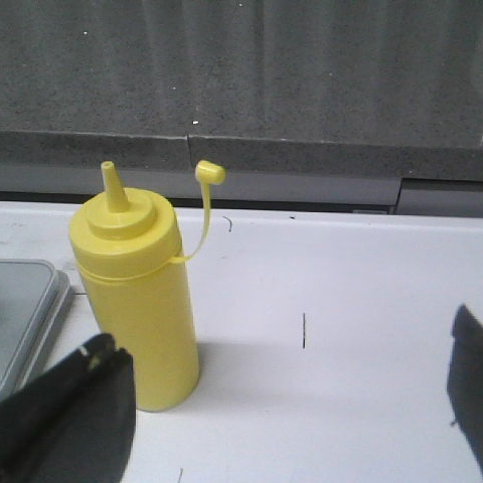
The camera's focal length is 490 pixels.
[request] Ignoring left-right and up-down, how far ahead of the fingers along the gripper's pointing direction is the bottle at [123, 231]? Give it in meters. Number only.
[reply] 0.154
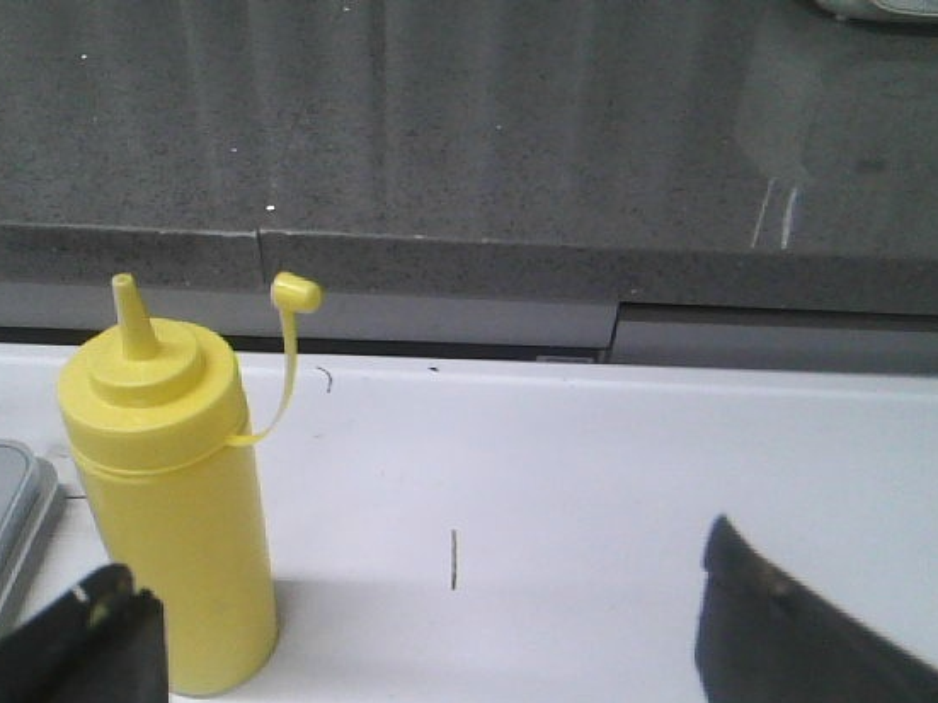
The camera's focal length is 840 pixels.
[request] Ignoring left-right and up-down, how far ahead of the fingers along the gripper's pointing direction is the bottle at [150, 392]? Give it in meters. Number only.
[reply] 0.155
